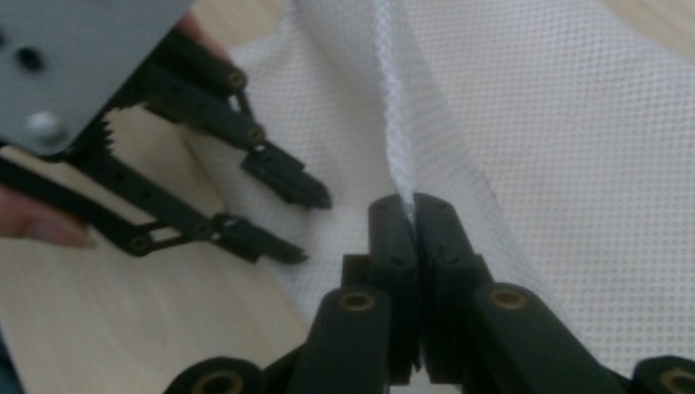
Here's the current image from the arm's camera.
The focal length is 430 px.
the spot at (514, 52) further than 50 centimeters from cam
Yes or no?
no
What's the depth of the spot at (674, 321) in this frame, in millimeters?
172 millimeters, roughly.
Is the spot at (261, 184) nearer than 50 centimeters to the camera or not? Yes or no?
yes
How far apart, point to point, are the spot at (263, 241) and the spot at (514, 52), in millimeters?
It's about 155 millimeters.
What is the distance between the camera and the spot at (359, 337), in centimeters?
Close to 6.1 centimeters.
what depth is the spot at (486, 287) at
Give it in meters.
0.071 meters, roughly.
